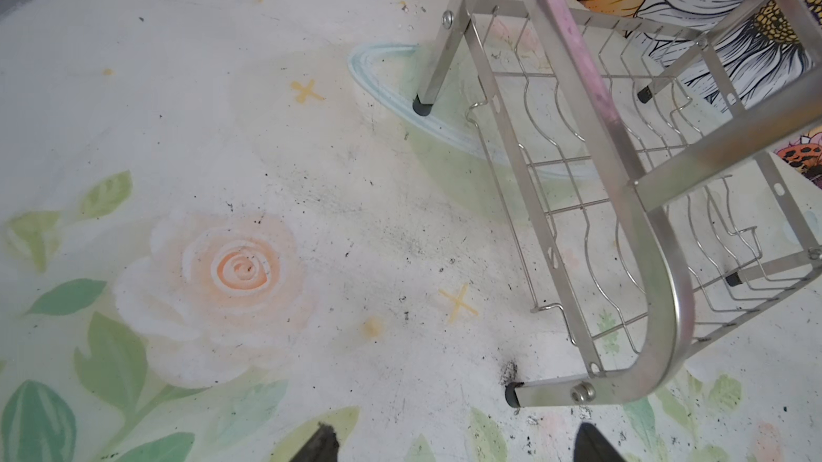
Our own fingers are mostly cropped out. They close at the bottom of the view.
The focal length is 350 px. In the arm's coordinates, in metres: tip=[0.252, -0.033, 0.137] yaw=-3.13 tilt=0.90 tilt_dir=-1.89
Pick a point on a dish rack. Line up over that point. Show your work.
Dish rack: at (626, 166)
Spot straight below the gripper: (377, 419)
Error right in the image ≈ 0.060 m
Error up in the image ≈ 0.086 m
Image right, in the arm's axes = (cos(yaw), sin(yaw)) = (cos(-3.13), sin(-3.13)) = (-1.000, -0.012)
Image up, in the arm's axes = (-sin(yaw), cos(yaw)) = (0.012, -1.000)
Move = error right · image right + error up · image up = 0.060 · (-1.000, -0.012) + 0.086 · (0.012, -1.000) = (-0.059, -0.087) m
Target = tip + move = (0.252, -0.033) + (-0.059, -0.087) = (0.193, -0.120) m
Distance to move = √((-0.059)² + (-0.087)²) = 0.105 m
Lined up before the move (within 0.02 m)? 0.105 ≥ 0.02, so no
